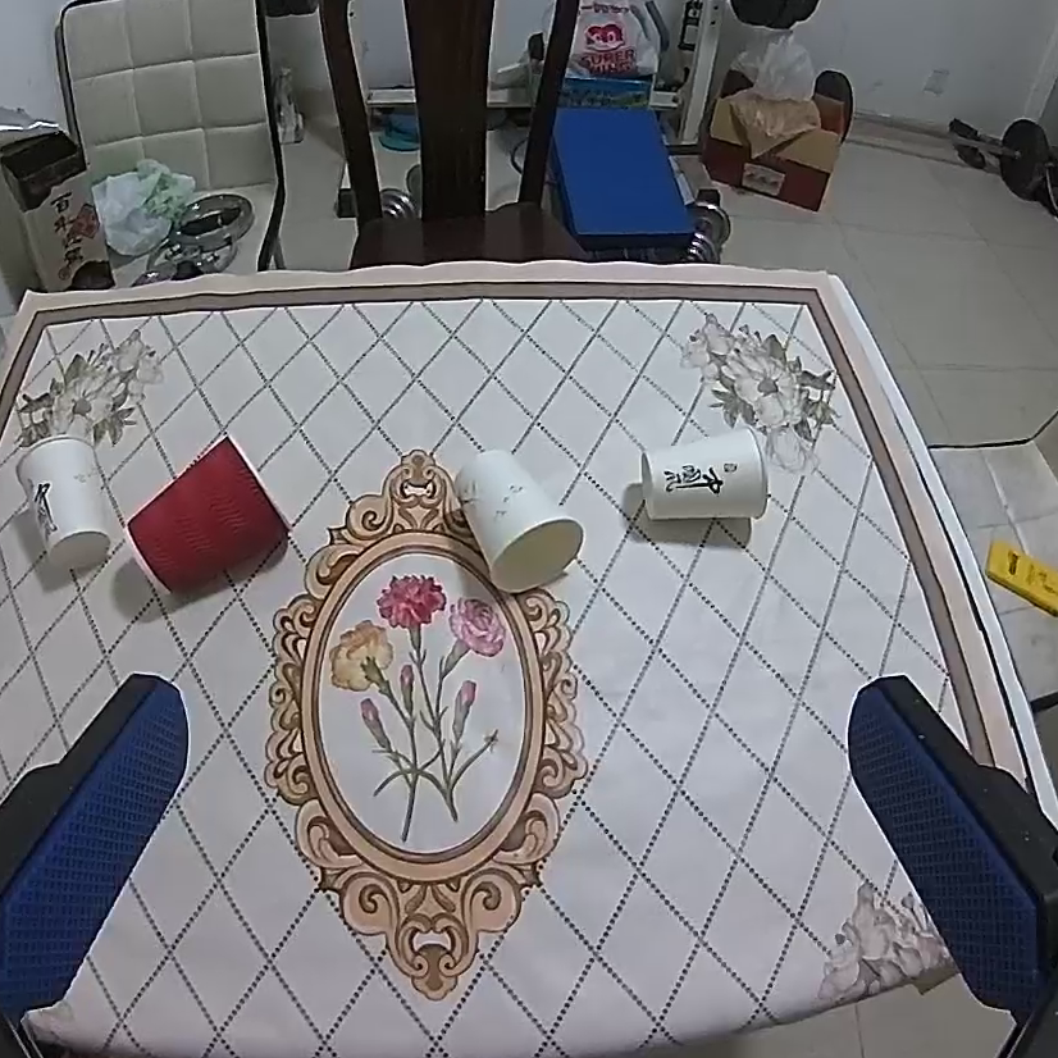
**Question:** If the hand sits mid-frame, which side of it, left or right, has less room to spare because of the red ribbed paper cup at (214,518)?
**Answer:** left

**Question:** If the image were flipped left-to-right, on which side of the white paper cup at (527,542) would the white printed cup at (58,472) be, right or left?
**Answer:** right

